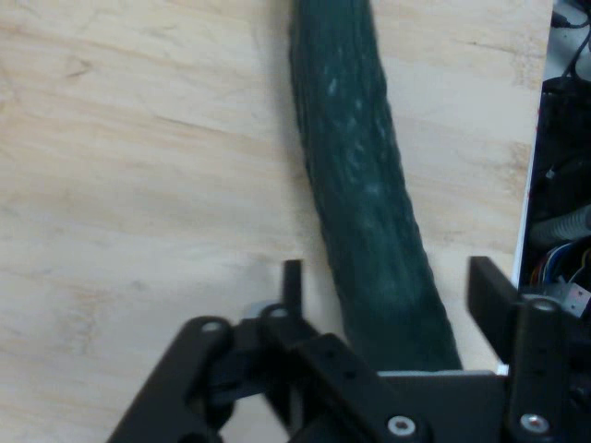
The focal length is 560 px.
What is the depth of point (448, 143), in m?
0.24
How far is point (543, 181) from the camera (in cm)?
66.3
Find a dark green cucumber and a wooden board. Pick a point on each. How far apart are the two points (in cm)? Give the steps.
Dark green cucumber: at (413, 331), depth ≈ 18.9 cm
Wooden board: at (157, 205), depth ≈ 22.0 cm
Gap across the image ≈ 10.4 cm
Depth gap = 22.0 - 18.9 = 3.1 cm
Distance = √(gap across the image² + depth gap²) = √(10.4² + 3.1²) = 10.9 cm
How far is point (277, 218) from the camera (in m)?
0.23
